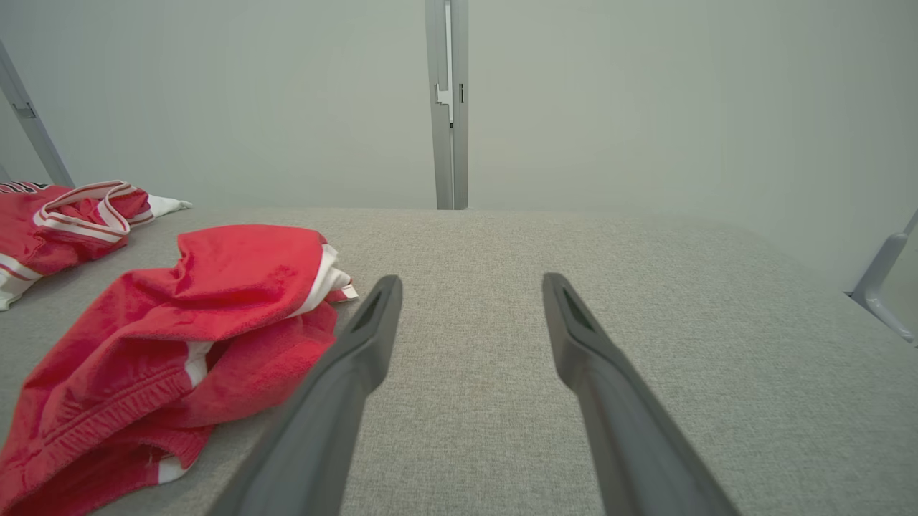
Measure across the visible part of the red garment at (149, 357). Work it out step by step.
Physical span ≈ 9.8 cm
Edges: (102, 293), (208, 436)
Apparent span = sqrt((208 - 102)^2 + (436 - 293)^2) = 178 px
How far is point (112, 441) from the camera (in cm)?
16.3
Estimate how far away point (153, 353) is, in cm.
16.2
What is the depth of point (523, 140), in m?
0.70
